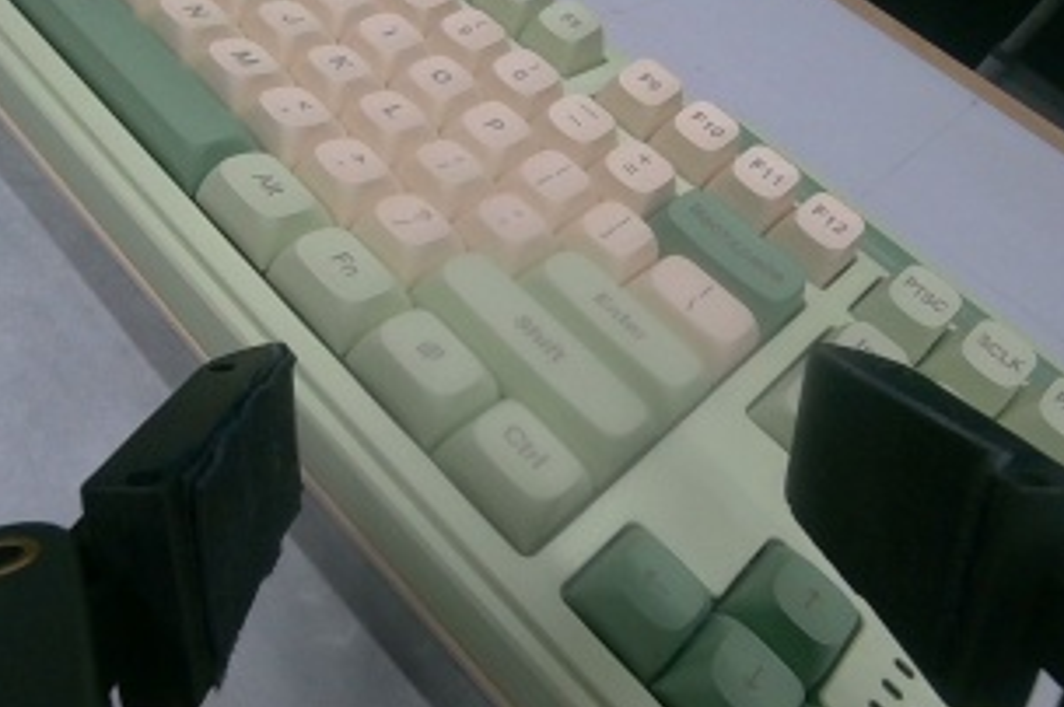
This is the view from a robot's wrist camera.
**Question:** Interpolating halfway from the green space bar toward the Ctrl key at (509,463), is the new point to the right or left of where you started?
**Answer:** right

**Question:** Poking the Ctrl key at (509,463) so it drifts toward the green space bar: right or left side, as the camera sees it?
**Answer:** right

